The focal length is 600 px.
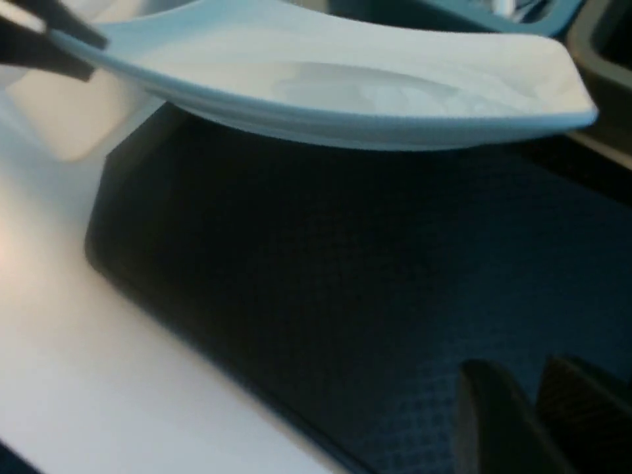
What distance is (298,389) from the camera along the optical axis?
408mm

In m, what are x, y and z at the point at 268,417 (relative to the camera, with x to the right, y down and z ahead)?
(-0.032, 0.122, 0.401)

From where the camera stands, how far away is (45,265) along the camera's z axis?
1.476ft

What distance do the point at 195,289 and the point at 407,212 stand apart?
0.176 m

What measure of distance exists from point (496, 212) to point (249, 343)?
0.720ft

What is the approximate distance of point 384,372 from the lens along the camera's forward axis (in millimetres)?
416

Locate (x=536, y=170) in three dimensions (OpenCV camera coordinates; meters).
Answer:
(0.180, -0.054, 0.497)

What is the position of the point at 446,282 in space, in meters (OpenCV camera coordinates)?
(0.097, 0.034, 0.449)

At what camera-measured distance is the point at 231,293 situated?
43.9 centimetres

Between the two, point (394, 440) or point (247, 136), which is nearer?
point (394, 440)

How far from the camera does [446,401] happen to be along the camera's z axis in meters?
0.408

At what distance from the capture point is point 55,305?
0.435 m

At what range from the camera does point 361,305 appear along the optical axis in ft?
1.438

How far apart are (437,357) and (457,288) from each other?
56 millimetres

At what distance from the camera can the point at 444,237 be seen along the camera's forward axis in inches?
18.33

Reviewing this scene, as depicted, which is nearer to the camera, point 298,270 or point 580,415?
point 580,415

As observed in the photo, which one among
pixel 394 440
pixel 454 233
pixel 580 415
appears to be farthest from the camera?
pixel 454 233

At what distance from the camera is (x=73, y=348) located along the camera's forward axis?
42.0cm

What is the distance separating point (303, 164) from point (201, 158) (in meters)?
0.085

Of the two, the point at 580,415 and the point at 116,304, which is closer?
the point at 580,415

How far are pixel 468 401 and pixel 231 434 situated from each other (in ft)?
1.081

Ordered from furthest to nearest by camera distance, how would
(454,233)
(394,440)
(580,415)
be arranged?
1. (454,233)
2. (394,440)
3. (580,415)

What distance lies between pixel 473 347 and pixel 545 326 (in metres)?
0.057
